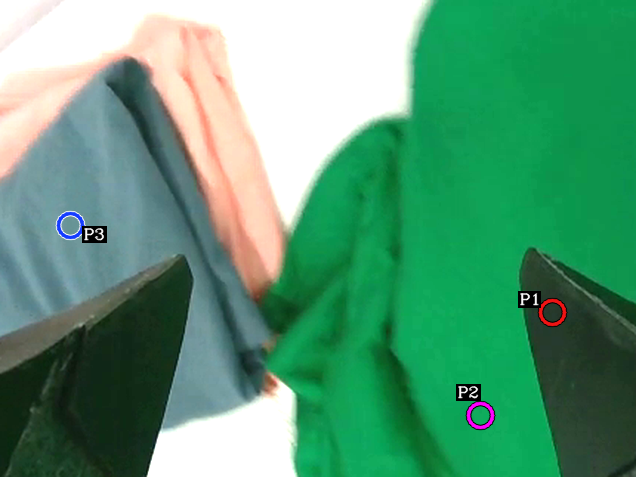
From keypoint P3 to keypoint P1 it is 12.4 inches.
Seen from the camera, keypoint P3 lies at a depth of 14.4 inches.
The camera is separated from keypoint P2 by 12.4 inches.
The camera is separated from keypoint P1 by 4.9 inches.
